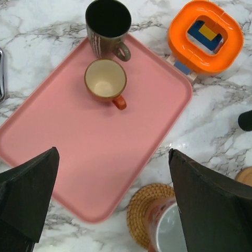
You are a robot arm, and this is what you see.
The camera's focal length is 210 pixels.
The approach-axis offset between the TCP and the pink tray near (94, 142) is 4.9 inches.
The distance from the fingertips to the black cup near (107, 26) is 10.2 inches.
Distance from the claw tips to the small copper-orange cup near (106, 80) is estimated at 7.5 inches.
